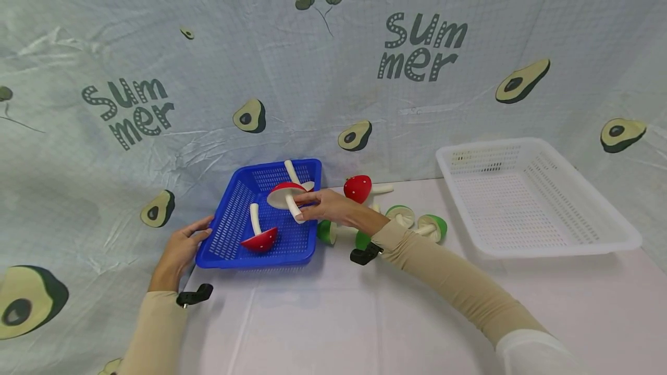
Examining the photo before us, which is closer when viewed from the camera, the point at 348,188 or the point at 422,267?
the point at 422,267

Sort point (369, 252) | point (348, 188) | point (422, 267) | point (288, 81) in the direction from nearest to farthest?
point (422, 267) < point (369, 252) < point (288, 81) < point (348, 188)

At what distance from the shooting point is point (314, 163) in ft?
2.282

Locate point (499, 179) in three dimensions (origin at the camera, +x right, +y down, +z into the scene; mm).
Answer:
(448, -25, 685)

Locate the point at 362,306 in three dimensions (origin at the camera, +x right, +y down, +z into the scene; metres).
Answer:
(0.054, 0.272, 0.515)

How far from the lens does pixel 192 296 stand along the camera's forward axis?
0.476 meters

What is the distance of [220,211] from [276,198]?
15.9cm

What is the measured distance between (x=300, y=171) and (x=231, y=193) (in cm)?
19.9

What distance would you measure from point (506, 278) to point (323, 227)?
0.398 m

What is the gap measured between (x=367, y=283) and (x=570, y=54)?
0.650 meters

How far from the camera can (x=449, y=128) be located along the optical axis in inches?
24.53

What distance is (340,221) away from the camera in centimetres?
49.3

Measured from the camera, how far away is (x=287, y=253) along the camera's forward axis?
0.629 meters

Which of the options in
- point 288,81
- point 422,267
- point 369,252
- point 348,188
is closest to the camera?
point 422,267

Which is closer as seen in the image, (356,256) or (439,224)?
(356,256)

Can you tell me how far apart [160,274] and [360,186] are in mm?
473

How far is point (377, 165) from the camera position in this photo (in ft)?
2.367

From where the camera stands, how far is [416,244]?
0.403m

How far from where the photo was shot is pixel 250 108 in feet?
1.950

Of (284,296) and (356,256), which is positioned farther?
(284,296)

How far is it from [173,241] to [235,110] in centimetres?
35.0

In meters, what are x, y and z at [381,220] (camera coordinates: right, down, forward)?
(0.081, 0.066, 0.448)

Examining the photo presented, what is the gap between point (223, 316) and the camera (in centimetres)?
54.3
